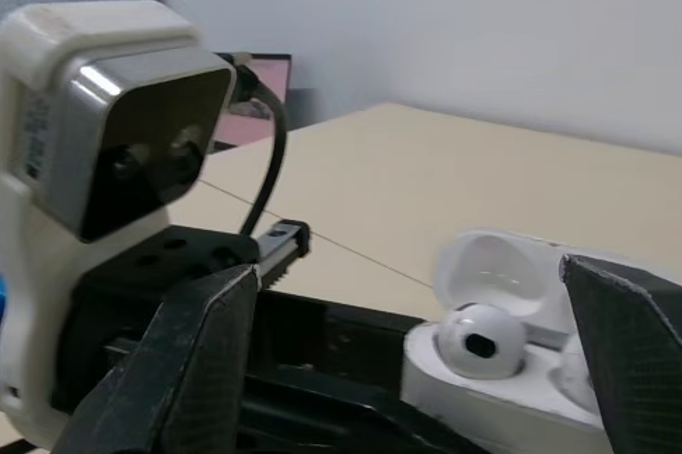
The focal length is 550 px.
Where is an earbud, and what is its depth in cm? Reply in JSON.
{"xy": [482, 341], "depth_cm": 10.5}
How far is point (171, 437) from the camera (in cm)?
6.1
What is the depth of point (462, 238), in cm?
12.4
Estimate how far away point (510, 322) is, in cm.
10.4
